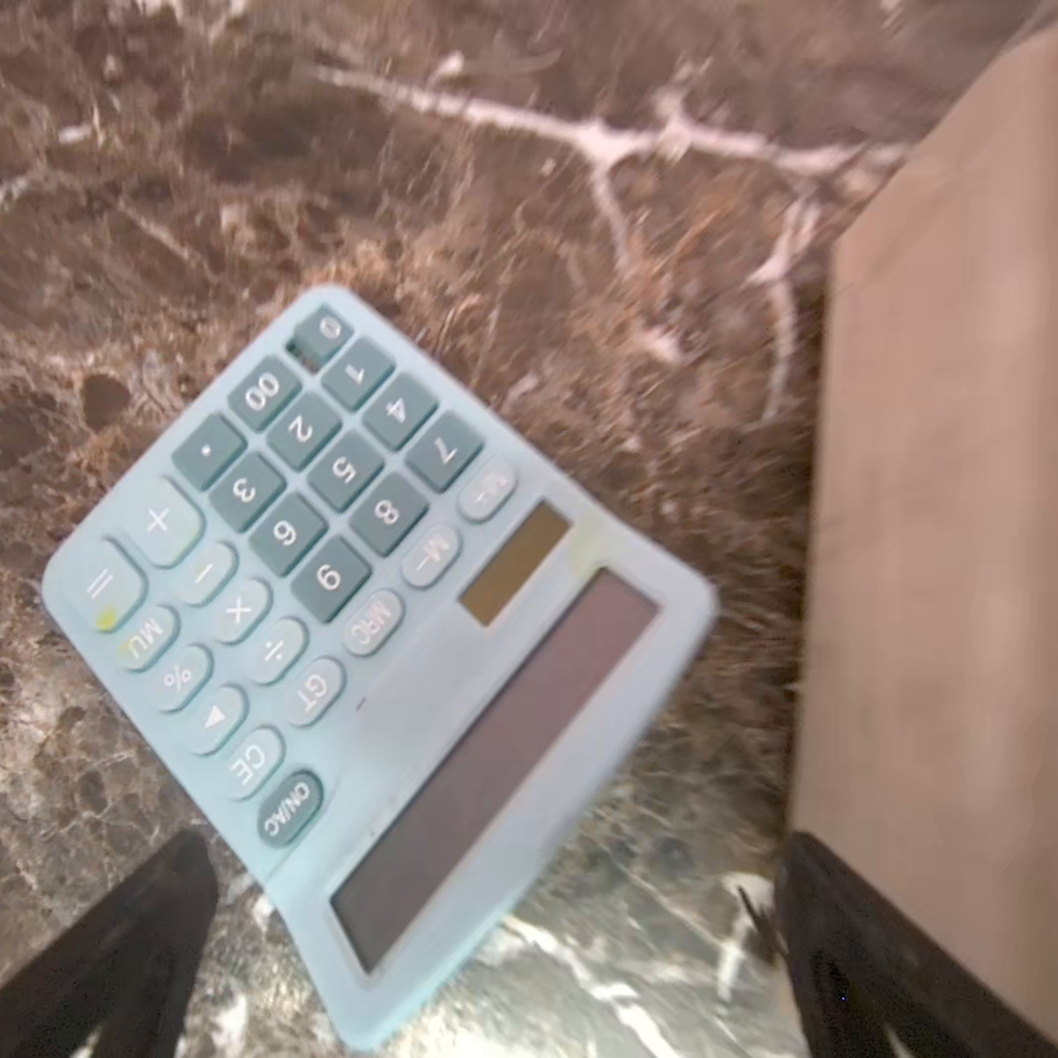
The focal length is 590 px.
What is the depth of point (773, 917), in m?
0.161
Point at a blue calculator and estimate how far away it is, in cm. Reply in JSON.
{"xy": [390, 641], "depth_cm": 14.1}
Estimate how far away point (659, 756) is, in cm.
16.7
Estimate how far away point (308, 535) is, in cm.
14.9
